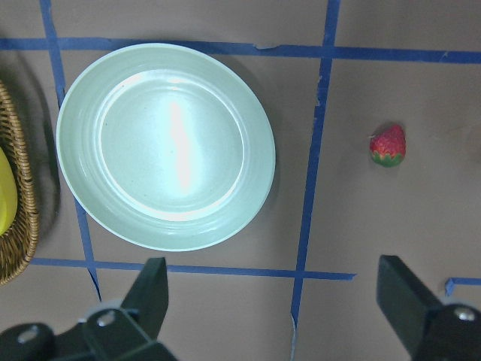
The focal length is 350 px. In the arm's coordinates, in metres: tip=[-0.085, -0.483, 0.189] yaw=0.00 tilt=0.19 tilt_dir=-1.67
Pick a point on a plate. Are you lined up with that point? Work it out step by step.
Plate: pixel (166, 150)
Where the gripper would land: (266, 150)
Error right in the picture: about -0.095 m
Error up in the picture: about -0.004 m
Picture right, in the arm's axes = (cos(yaw), sin(yaw)) = (cos(0.00), sin(0.00)) = (1.000, 0.000)
Picture up, in the arm's axes = (-sin(yaw), cos(yaw)) = (0.000, 1.000)
Move = error right * picture right + error up * picture up = -0.095 * (1.000, 0.000) + (-0.004) * (0.000, 1.000) = (-0.095, -0.004) m
Goal = tip + move = (-0.085, -0.483) + (-0.095, -0.004) = (-0.180, -0.487) m
Length of the move = sqrt((-0.095)^2 + (-0.004)^2) = 0.095 m
Lined up (within 0.02 m)? 0.095 >= 0.02, so no
